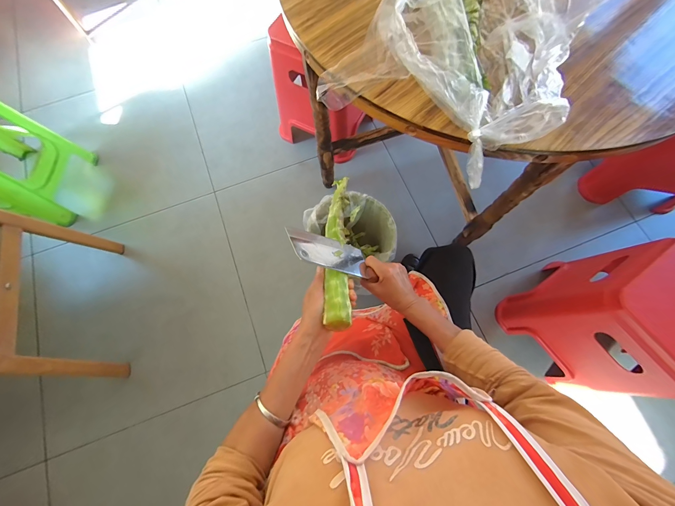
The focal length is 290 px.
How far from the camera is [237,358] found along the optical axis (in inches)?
43.06

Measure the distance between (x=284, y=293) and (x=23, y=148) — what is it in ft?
4.62

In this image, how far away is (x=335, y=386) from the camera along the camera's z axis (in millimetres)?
427

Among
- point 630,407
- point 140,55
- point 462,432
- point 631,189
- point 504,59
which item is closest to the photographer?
point 462,432

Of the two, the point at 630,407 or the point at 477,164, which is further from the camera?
the point at 630,407

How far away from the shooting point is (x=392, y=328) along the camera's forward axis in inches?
23.13

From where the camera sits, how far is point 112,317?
3.796ft

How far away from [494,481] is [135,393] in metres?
1.28

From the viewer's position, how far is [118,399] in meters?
1.08

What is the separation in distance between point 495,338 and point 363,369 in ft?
2.83

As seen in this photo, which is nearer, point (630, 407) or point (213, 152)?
point (630, 407)

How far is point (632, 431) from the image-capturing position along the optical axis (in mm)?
1001

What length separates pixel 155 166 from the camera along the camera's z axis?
55.36 inches

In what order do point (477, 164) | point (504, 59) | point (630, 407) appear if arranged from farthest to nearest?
point (630, 407) > point (504, 59) > point (477, 164)

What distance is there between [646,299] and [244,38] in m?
2.07

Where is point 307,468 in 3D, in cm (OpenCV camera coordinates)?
(-2.4, 17.1, 23.1)

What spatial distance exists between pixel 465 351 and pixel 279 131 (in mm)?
1235

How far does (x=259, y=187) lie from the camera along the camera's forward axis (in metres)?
1.31

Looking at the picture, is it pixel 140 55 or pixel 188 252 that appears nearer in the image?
pixel 188 252

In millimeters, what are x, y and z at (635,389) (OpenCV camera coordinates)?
(760, 349, 743)

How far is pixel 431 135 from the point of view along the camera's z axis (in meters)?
0.53

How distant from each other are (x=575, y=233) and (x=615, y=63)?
3.084 feet

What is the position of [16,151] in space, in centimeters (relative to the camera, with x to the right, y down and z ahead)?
(-145.9, -46.2, 132.5)
